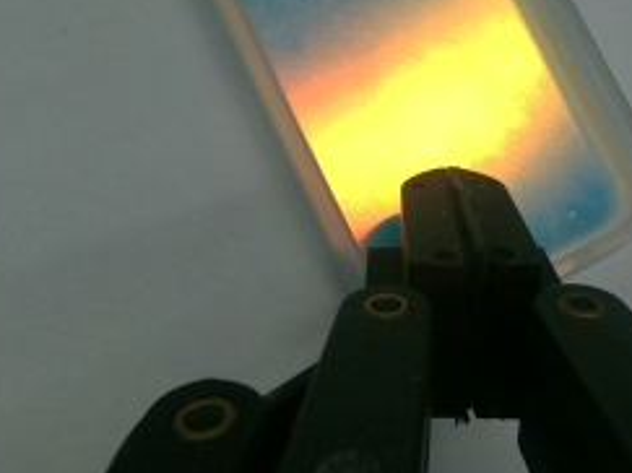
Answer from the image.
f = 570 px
(1) Which of the case at x=425, y=55 and the spot at pixel x=6, y=396 is the camera farther from?
Solution: The case at x=425, y=55
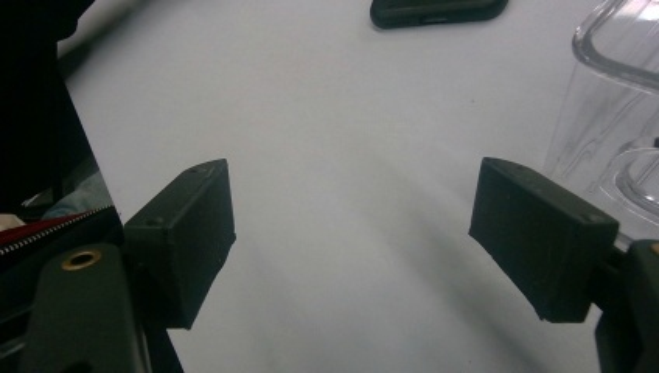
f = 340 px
(2) Which of the spot at pixel x=395, y=218 and the spot at pixel x=84, y=39 is the camera farther from?
Solution: The spot at pixel x=84, y=39
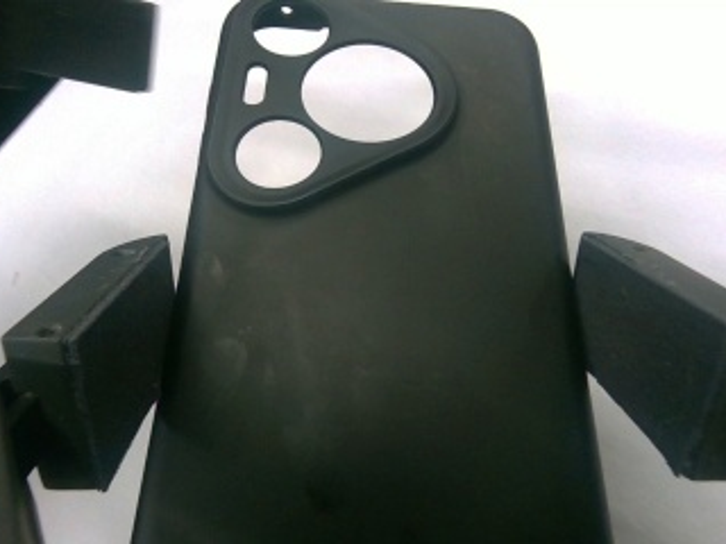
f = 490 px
(3) Which of the black phone case at x=368, y=341 and the spot at pixel x=611, y=504 is the camera farther from?
Solution: The spot at pixel x=611, y=504
